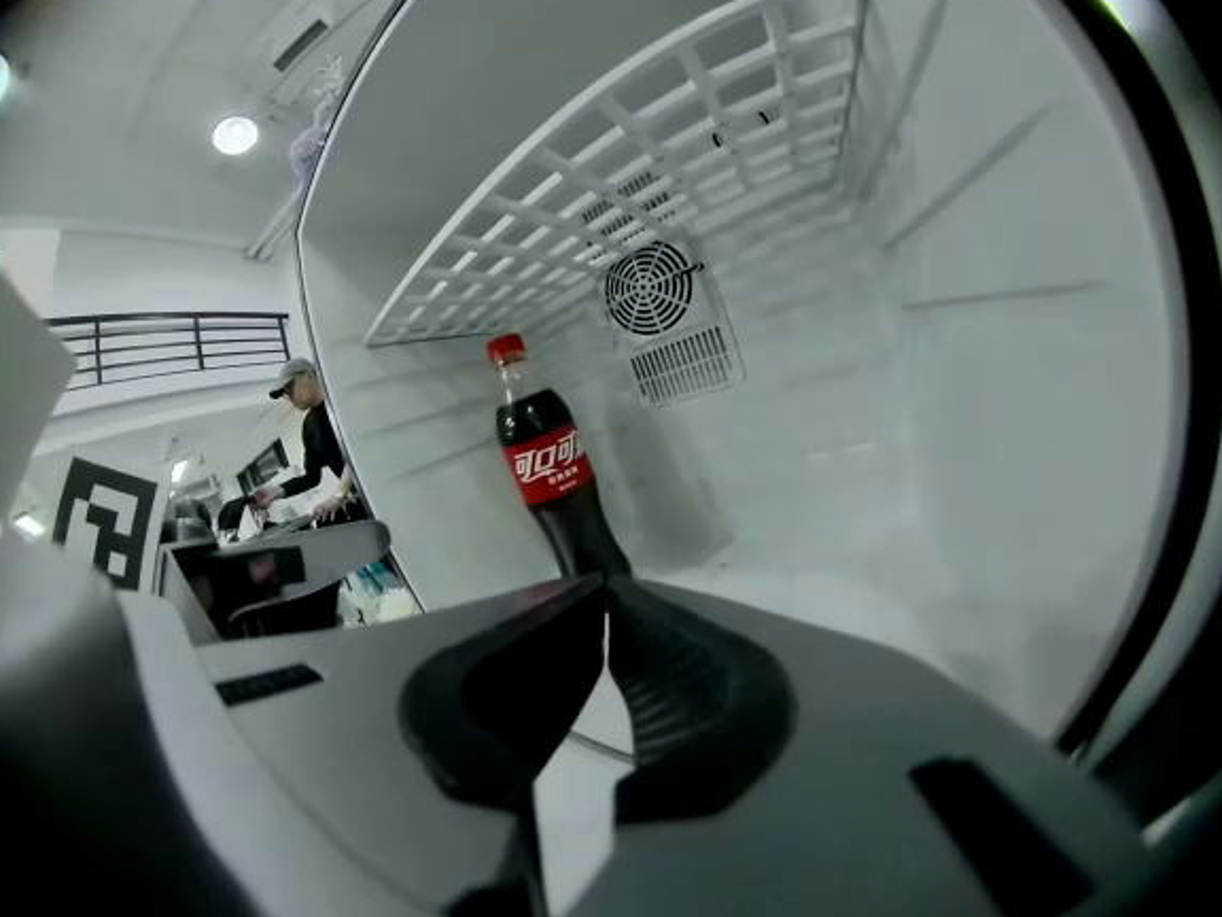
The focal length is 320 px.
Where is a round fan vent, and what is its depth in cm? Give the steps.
Location: (648, 287)
Endpoints: (616, 322), (682, 256)
Size in the image = sqrt((682 - 616)^2 + (322 - 256)^2) = 93 px
Physical size ≈ 8.0 cm
Depth = focal length * physical size / size in the image = 320 * 8.0 / 93 = 27.5 cm
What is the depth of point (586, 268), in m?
0.253
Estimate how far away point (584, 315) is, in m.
0.308
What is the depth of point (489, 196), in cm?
12.5
